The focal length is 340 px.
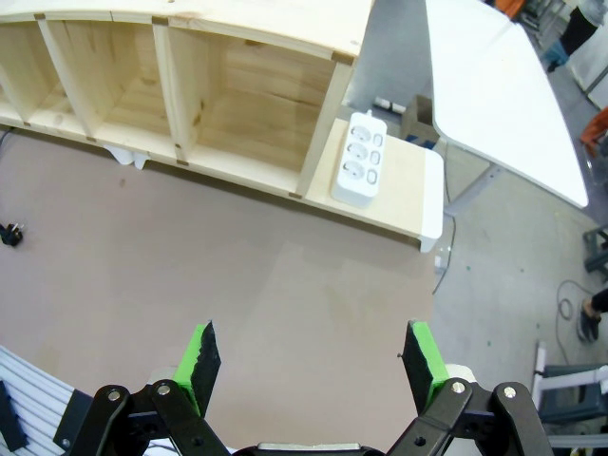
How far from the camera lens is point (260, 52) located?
50.1cm

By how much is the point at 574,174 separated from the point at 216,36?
1096 mm

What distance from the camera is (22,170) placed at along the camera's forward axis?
0.519 m

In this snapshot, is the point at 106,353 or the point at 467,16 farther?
the point at 467,16

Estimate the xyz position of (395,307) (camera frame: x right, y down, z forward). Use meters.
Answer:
(0.154, 0.121, 0.560)

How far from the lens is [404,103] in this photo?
2.064 metres

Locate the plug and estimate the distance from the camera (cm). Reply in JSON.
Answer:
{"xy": [9, 234], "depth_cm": 44.6}

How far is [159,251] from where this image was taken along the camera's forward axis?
52.2 centimetres

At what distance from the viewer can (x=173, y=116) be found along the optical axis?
426mm

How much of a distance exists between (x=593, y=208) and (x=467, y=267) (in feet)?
5.736

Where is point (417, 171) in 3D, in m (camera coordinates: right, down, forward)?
(0.214, -0.123, 0.622)

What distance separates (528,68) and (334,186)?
1.189 meters

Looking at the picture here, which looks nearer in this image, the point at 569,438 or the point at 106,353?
the point at 106,353

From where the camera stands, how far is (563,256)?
187.5 centimetres

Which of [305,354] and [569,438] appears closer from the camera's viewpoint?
[305,354]

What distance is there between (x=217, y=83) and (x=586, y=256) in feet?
8.792

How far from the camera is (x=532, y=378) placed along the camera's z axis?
1481 millimetres

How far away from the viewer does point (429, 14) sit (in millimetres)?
1050
